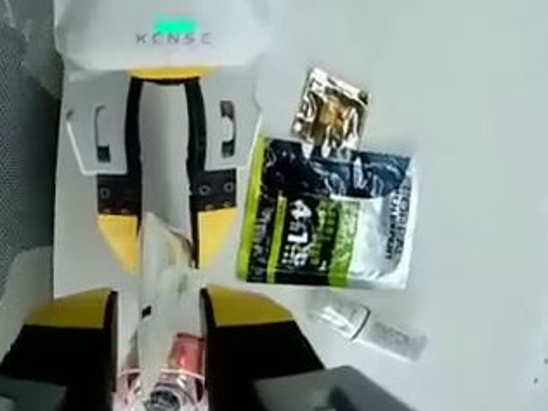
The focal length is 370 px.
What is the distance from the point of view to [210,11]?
0.08 metres

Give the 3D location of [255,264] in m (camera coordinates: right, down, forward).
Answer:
(-0.013, 0.047, 0.293)

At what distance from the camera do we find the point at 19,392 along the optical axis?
0.176 ft

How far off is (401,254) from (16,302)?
34.4 cm

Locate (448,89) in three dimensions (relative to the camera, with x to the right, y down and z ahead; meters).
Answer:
(0.190, -0.105, 0.340)

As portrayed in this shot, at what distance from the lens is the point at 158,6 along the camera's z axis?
0.07 meters

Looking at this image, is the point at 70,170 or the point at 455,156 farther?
the point at 455,156

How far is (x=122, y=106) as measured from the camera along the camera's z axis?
0.473 feet

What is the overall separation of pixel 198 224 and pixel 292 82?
17.4 cm

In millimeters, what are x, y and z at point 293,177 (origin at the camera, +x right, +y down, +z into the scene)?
(16, -22, 300)

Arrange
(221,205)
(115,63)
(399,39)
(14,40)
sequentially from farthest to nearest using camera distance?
(399,39)
(14,40)
(221,205)
(115,63)

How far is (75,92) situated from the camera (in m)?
0.13

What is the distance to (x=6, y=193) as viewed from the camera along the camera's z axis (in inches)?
9.93

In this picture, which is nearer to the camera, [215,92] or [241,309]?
[241,309]

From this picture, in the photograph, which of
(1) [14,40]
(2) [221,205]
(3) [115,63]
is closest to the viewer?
(3) [115,63]

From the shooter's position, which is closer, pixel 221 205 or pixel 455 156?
pixel 221 205

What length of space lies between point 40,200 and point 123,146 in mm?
196

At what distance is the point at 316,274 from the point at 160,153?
0.536ft

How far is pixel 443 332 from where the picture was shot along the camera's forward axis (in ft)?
1.10

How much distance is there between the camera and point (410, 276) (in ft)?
1.07

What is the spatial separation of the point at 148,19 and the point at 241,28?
2.3cm

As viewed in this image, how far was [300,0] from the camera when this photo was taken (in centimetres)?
30.6

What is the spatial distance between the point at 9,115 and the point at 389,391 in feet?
1.47
